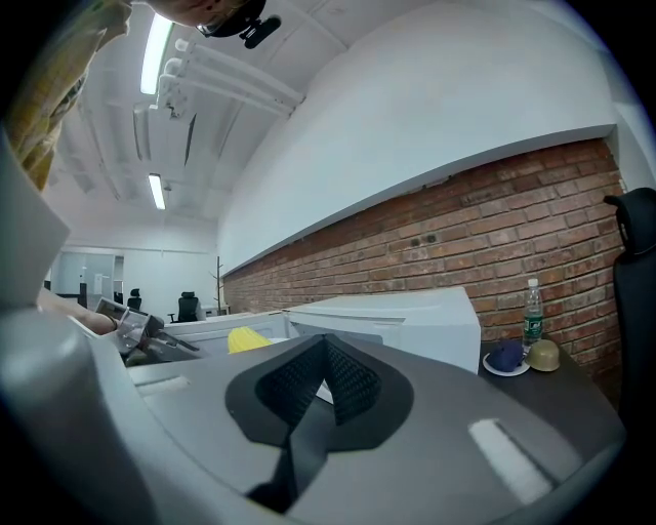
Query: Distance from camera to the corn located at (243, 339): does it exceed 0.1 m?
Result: Yes
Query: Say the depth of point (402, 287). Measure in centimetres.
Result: Around 66.9 cm.
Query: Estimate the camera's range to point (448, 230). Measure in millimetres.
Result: I'd estimate 540 mm.
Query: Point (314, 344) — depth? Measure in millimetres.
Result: I'd say 96 mm.
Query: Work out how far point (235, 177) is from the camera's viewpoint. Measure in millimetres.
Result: Depth: 2393 mm.
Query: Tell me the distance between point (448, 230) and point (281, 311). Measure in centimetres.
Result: It's about 69.3 cm.
